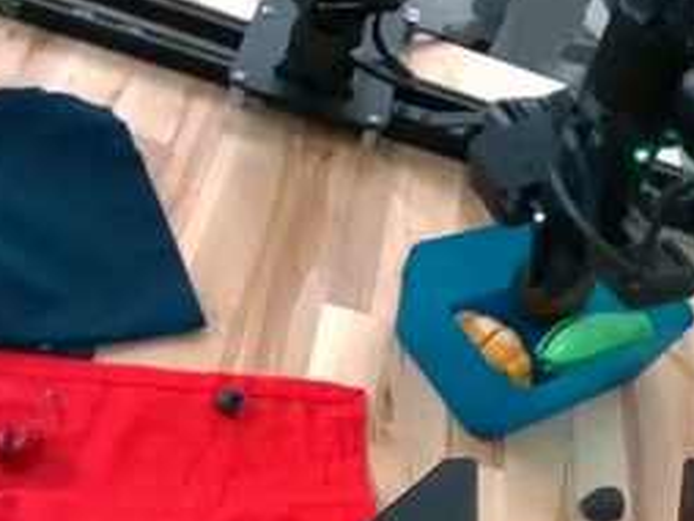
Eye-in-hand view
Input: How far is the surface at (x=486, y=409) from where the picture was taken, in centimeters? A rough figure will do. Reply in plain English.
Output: In this image, the depth of the surface at (x=486, y=409) is roughly 54cm.
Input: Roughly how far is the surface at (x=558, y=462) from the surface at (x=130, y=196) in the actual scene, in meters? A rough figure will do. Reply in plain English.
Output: A straight line from the surface at (x=558, y=462) to the surface at (x=130, y=196) would be 0.33m long.
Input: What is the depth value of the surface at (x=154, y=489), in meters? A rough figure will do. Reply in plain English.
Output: The surface at (x=154, y=489) is at a depth of 0.48m.
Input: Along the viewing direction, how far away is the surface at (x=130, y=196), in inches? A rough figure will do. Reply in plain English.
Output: The camera is separated from the surface at (x=130, y=196) by 25in.
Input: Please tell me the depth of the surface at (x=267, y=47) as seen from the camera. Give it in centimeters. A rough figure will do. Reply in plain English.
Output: From the lens, the surface at (x=267, y=47) is about 76cm away.
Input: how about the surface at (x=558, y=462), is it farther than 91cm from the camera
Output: No
